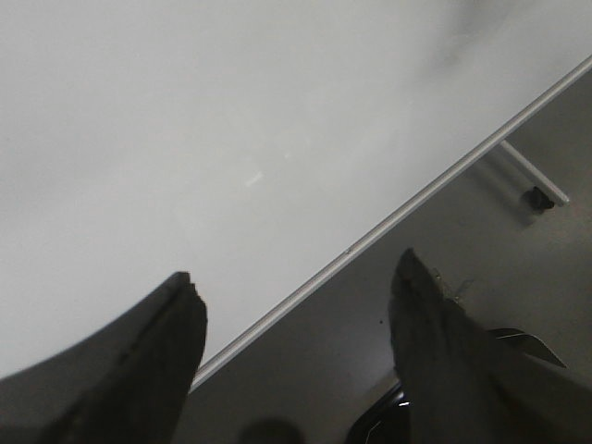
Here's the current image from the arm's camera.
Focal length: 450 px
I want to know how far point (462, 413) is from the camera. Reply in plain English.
In this image, the depth of point (462, 413) is roughly 80 millimeters.
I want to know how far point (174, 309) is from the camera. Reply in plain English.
In this image, the depth of point (174, 309) is roughly 97 millimeters.
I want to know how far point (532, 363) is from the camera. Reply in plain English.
In this image, the depth of point (532, 363) is roughly 76 millimeters.
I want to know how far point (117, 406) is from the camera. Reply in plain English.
In this image, the depth of point (117, 406) is roughly 73 millimeters.
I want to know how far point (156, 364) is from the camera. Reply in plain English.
In this image, the depth of point (156, 364) is roughly 88 millimeters.
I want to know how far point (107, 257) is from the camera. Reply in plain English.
In this image, the depth of point (107, 257) is roughly 328 millimeters.
